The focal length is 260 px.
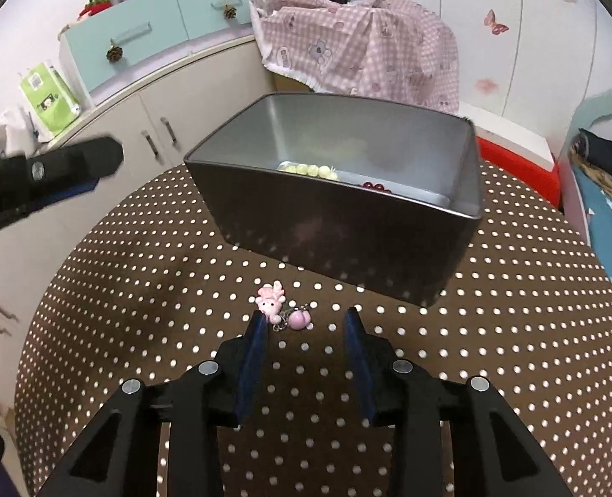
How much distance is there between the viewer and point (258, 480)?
8.4cm

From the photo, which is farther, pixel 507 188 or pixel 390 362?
pixel 507 188

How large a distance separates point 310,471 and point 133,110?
80.9 centimetres

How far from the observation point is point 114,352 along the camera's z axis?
130 millimetres

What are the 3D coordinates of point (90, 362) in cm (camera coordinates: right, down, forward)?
(-15.4, 8.0, 12.5)

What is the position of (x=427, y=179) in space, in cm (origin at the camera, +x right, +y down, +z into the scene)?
(8.8, -5.0, 17.0)

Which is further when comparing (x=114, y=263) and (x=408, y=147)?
(x=114, y=263)

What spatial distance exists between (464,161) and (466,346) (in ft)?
0.336

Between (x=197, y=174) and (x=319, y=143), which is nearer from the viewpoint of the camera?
(x=197, y=174)

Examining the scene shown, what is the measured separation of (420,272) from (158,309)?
0.508ft

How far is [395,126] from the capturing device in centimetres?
15.0

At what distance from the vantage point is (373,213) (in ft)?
0.314

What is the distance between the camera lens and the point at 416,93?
2.469 ft

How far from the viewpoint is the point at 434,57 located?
2.323 ft

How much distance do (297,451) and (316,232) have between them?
0.104 meters

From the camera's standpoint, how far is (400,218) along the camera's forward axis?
0.091 meters

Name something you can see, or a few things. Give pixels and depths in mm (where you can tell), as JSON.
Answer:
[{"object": "pale yellow bead bracelet", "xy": [309, 170]}, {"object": "grey metal tin", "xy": [341, 228], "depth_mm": 111}, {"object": "brown polka-dot table", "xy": [138, 279], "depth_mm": 165}, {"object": "pink charm keychain", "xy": [270, 306], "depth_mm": 133}]

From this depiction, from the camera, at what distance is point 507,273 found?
0.431ft
